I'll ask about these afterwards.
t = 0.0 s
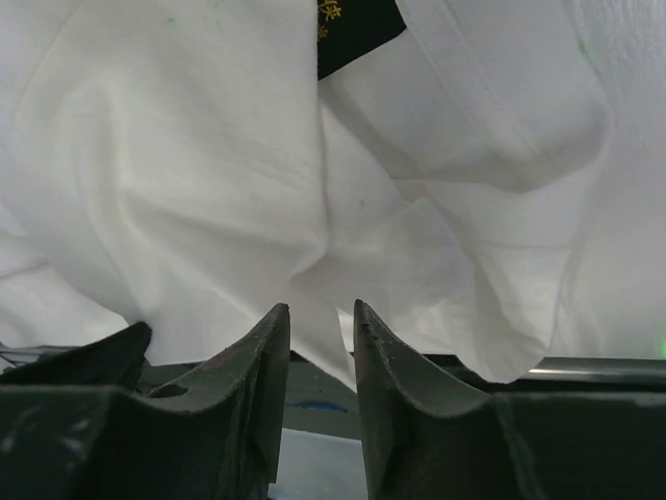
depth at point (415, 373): 8.4 cm
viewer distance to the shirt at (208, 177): 16.2 cm
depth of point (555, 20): 8.9 cm
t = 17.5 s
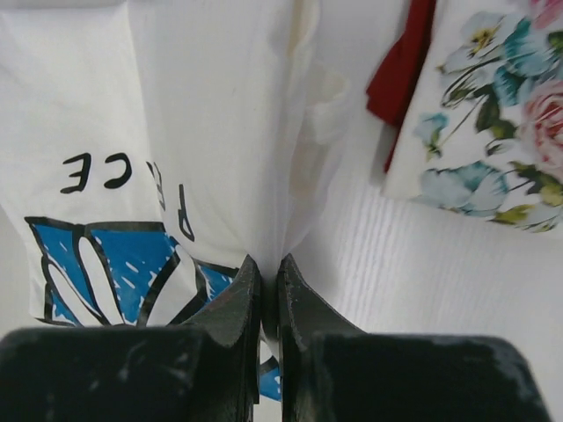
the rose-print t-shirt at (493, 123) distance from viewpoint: 19.2 cm
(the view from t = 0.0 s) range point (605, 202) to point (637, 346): 7.5 cm
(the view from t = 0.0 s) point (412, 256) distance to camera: 15.4 cm
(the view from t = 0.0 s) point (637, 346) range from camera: 15.6 cm
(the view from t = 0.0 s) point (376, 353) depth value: 9.5 cm
